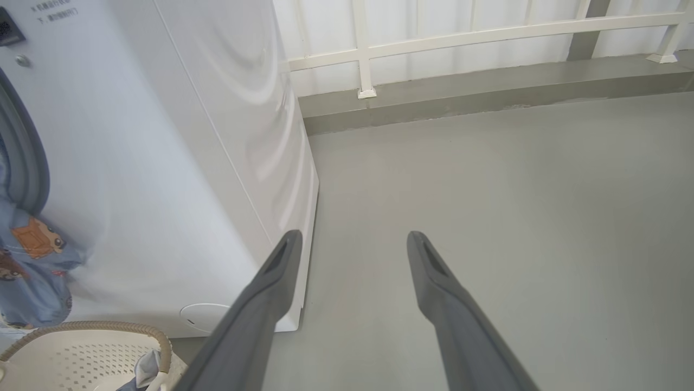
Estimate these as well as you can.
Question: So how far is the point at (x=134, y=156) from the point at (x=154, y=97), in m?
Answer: 0.059 metres.

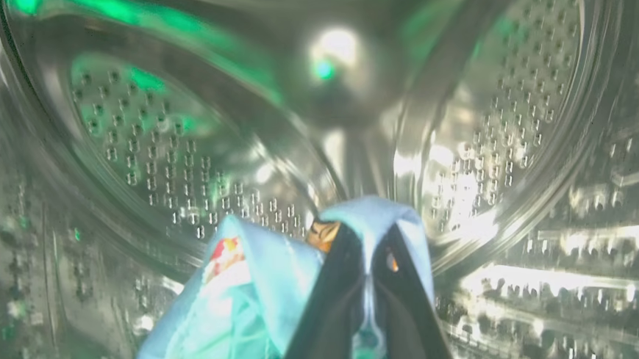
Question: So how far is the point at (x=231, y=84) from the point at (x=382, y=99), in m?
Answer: 0.118 metres.

